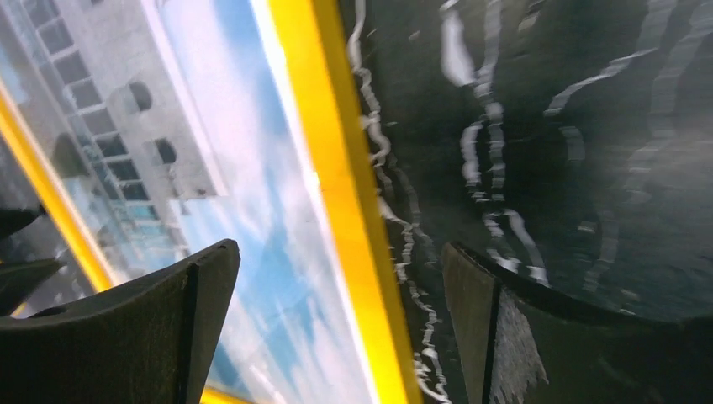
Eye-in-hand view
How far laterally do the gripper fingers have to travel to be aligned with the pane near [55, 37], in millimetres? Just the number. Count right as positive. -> -184
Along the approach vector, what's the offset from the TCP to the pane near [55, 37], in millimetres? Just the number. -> 152
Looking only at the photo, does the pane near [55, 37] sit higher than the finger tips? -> yes
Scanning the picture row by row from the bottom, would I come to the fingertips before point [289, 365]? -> no
